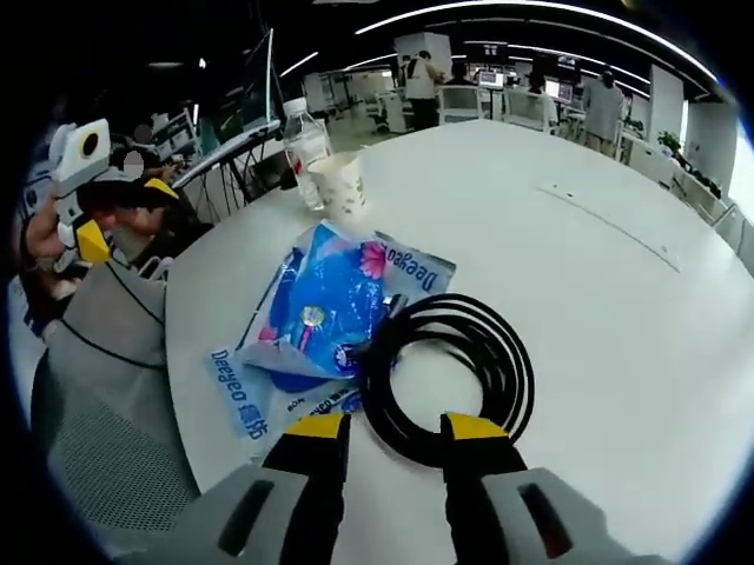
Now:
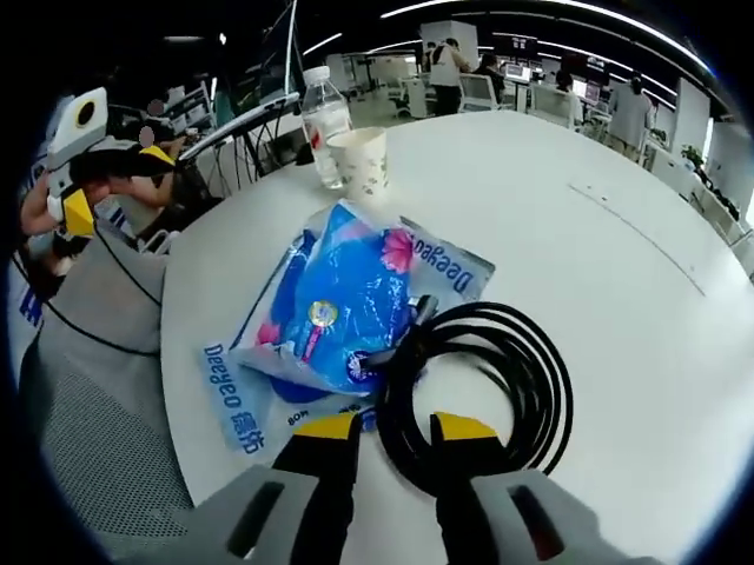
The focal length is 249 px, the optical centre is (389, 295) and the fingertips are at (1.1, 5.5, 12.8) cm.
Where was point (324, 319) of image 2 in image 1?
[313, 320]
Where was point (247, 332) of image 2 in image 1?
[250, 336]
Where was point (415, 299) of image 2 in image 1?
[388, 298]
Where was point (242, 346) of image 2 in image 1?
[245, 348]
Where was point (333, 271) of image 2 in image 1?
[320, 281]
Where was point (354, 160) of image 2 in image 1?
[332, 184]
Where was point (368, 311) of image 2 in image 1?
[350, 312]
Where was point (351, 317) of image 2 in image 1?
[336, 317]
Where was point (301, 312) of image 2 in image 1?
[294, 316]
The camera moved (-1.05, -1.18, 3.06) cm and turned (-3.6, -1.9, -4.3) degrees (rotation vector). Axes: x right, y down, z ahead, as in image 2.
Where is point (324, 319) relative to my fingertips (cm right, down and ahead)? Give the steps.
Same point in image 1: (313, 320)
Lens distortion: small
Corrected for the turn = (313, 320) rotated by (3.6, 1.9, 4.3) degrees = (321, 299)
Parallax in y = 299 - 319 = -20 px
Pixels from centre = 299 - 295 = 4 px
Depth = (focal length * move down - pixels from centre * move ahead) / parallax = (249 * (-1.18) - 4 * 3.06) / (-20) = (-293.82 - 12.24) / (-20) = -306.06 / (-20) = 15.3 cm
Right of the camera = (x - centre x) * depth / focal length = (324 - 389) * 15.3 / 249 = -4.0 cm
Down from the camera = (y - centre y) * depth / focal length = (319 - 295) * 15.3 / 249 = 1.5 cm
From the fingertips = (right, down, depth) - fingertips = (-4.0, 1.5, 15.3) - (1.1, 5.5, 12.8) = (-5.1, -4.0, 2.5) cm
Would closing now pinch that exact spot? no
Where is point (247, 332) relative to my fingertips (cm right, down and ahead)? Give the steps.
Same point in image 1: (250, 336)
Lens distortion: large, but it mostly cancels out here
Corrected for the turn = (250, 336) rotated by (3.6, 1.9, 4.3) degrees = (260, 310)
Parallax in y = 310 - 332 = -22 px
Pixels from centre = 310 - 295 = 15 px
Depth = (focal length * move down - pixels from centre * move ahead) / parallax = (249 * (-1.18) - 15 * 3.06) / (-22) = (-293.82 - 45.9) / (-22) = -339.72 / (-22) = 15.4 cm
Right of the camera: about -9.9 cm
Down from the camera: about 2.6 cm
From the fingertips = (right, down, depth) - fingertips = (-9.9, 2.6, 15.4) - (1.1, 5.5, 12.8) = (-11.0, -2.9, 2.6) cm
Would closing now pinch that exact spot? no
